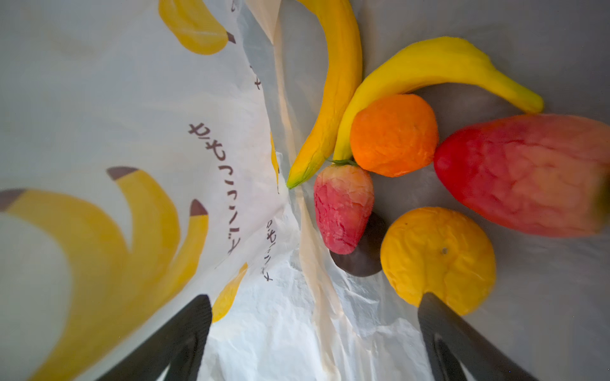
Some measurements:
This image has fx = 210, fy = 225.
(1) closest to cam between the large red fruit and the yellow-orange ball near x=435, y=254? Reply in plain English.
Solution: The large red fruit, I think.
(2) What would you say the width of the strawberry is (cm)? Reply in plain English.
Solution: The strawberry: about 4.8 centimetres.
(3) Which is at a greater distance from the camera, the strawberry or the orange ball near x=392, y=135? Reply in plain English.
Solution: I think the strawberry.
